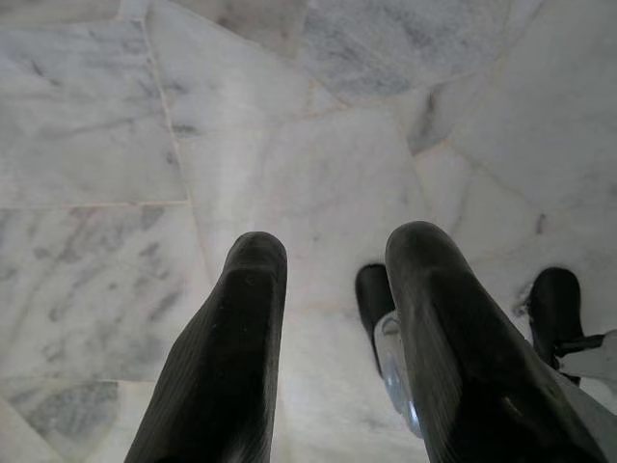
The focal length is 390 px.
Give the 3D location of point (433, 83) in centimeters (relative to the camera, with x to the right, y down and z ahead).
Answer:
(19.1, -23.7, 61.8)

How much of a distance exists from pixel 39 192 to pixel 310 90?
0.51 meters

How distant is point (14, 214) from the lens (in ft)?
2.28

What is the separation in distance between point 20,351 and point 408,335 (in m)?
0.85

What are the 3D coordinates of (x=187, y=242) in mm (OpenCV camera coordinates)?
(-214, 18, 666)

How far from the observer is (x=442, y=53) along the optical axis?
24.22 inches

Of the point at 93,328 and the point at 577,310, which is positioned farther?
the point at 93,328

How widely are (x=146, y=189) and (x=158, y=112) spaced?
133 mm

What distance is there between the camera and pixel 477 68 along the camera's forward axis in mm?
612

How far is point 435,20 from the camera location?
24.18 inches

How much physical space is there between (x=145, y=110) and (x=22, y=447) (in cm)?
64.5

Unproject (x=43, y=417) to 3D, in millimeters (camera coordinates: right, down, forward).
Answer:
(-486, 334, 703)

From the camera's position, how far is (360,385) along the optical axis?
25.49 inches

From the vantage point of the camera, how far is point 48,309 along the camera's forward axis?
27.40 inches

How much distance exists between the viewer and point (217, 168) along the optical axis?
65.5cm

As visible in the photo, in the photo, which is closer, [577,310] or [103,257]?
[577,310]

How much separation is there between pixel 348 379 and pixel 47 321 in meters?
0.54

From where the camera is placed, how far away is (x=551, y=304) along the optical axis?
59.8cm

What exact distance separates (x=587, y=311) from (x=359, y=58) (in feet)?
1.77

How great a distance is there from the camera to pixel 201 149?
25.81 inches
